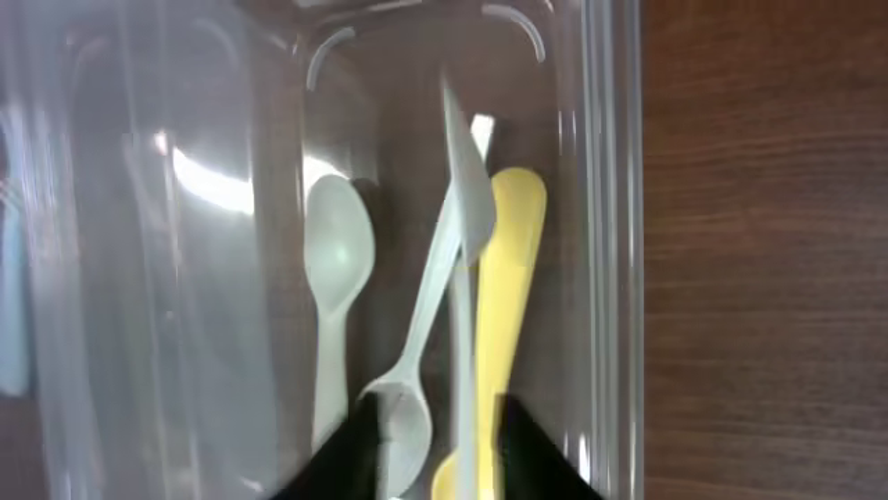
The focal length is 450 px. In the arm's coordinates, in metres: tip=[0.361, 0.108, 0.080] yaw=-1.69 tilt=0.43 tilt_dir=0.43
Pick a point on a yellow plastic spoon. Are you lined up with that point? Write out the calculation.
Yellow plastic spoon: pixel (509, 279)
Spot straight below the gripper: (488, 328)
Error right in the image ~ 0.008 m
Error up in the image ~ 0.019 m
Image right, in the arm's axes = (cos(yaw), sin(yaw)) = (cos(-1.69), sin(-1.69)) = (-0.119, -0.993)
Image up, in the arm's axes = (-sin(yaw), cos(yaw)) = (0.993, -0.119)
Move = error right * image right + error up * image up = 0.008 * (-0.119, -0.993) + 0.019 * (0.993, -0.119) = (0.018, -0.010) m
New position = tip + move = (0.361, 0.108) + (0.018, -0.010) = (0.379, 0.098) m
Distance to move = sqrt(0.018**2 + (-0.010)**2) = 0.021 m
Lined up (within 0.02 m)? 0.021 >= 0.02, so no
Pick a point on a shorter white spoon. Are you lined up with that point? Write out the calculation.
Shorter white spoon: pixel (336, 250)
Spot straight below the gripper: (488, 328)
Error right in the image ~ -0.063 m
Error up in the image ~ 0.028 m
Image right, in the arm's axes = (cos(yaw), sin(yaw)) = (cos(-1.69), sin(-1.69)) = (-0.119, -0.993)
Image up, in the arm's axes = (-sin(yaw), cos(yaw)) = (0.993, -0.119)
Move = error right * image right + error up * image up = -0.063 * (-0.119, -0.993) + 0.028 * (0.993, -0.119) = (0.035, 0.059) m
New position = tip + move = (0.361, 0.108) + (0.035, 0.059) = (0.396, 0.167) m
Distance to move = sqrt(0.035**2 + 0.059**2) = 0.069 m
Lined up (within 0.02 m)? 0.069 >= 0.02, so no
